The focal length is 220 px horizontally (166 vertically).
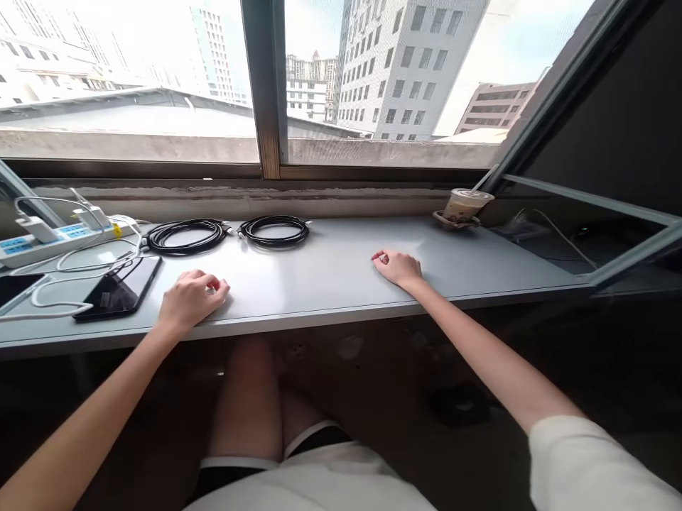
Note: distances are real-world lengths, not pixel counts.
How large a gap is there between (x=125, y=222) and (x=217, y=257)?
229mm

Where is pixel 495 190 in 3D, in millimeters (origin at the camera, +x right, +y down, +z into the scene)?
(450, -254, 721)

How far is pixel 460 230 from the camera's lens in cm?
65.8

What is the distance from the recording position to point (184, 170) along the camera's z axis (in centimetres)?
59.5

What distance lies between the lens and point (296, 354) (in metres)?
0.96

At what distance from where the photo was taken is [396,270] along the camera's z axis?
1.351 feet

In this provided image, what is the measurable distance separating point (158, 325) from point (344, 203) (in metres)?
0.55

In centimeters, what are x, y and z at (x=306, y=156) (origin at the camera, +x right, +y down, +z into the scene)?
(-29.3, -108.3, 183.1)

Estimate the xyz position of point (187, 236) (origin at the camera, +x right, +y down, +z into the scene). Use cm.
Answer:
(-35.9, -5.8, 48.0)

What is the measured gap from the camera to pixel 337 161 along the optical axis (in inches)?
75.04

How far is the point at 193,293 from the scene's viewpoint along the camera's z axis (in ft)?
0.94

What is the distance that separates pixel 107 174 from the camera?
0.55m

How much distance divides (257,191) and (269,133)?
0.576ft

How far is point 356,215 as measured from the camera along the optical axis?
660 mm

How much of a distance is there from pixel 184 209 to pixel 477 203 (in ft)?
2.49

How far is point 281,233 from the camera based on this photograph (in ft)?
1.83

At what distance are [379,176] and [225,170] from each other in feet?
1.50
